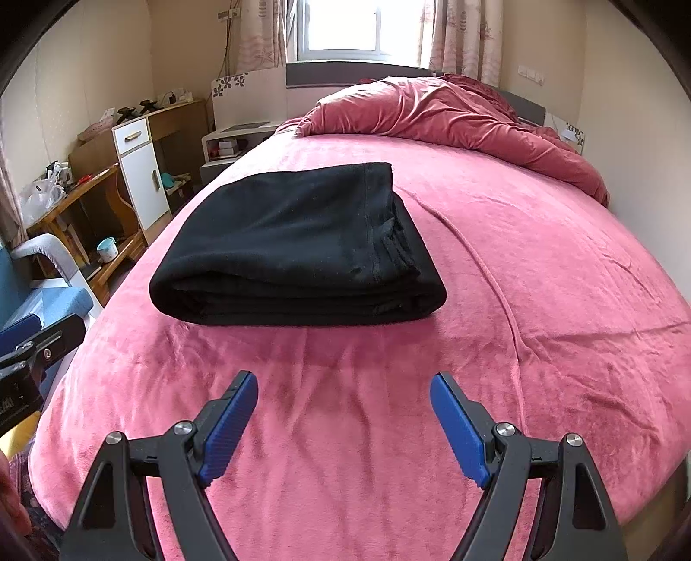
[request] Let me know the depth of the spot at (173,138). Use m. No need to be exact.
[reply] It's about 1.50 m away.
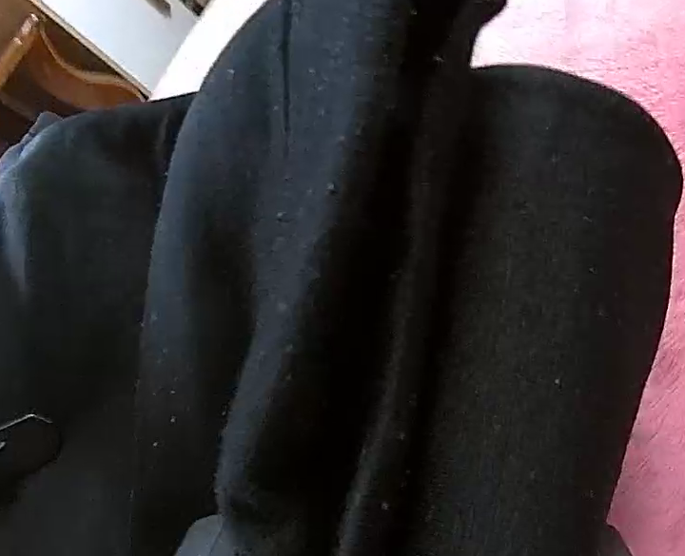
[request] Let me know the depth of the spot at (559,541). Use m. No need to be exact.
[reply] It's about 0.08 m away.
